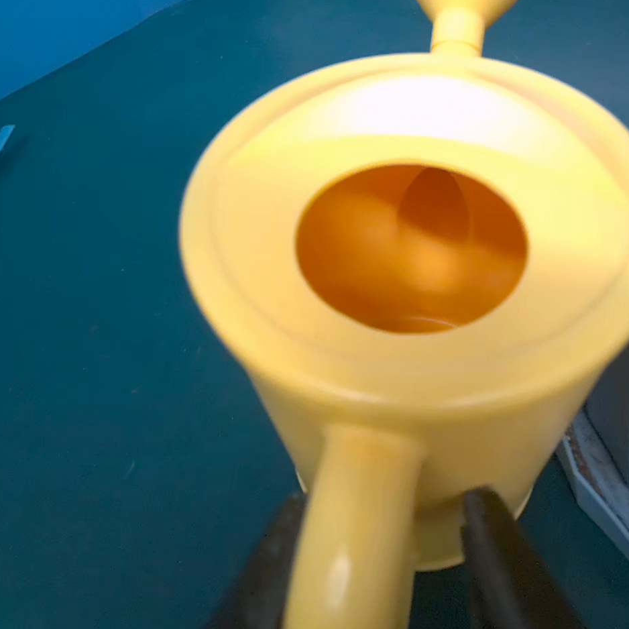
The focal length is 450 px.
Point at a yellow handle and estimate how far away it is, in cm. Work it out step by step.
Position in the image: (353, 564)
Edge pixels: (295, 556), (413, 572)
Apparent size = sqrt((413 - 295)^2 + (572 - 556)^2) = 119 px
Physical size: about 1.8 cm
Distance from the camera = focal length * physical size / apparent size = 450 * 1.8 / 119 = 6.8 cm
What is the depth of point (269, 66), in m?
0.408
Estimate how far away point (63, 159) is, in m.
0.323
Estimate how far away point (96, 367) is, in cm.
21.4
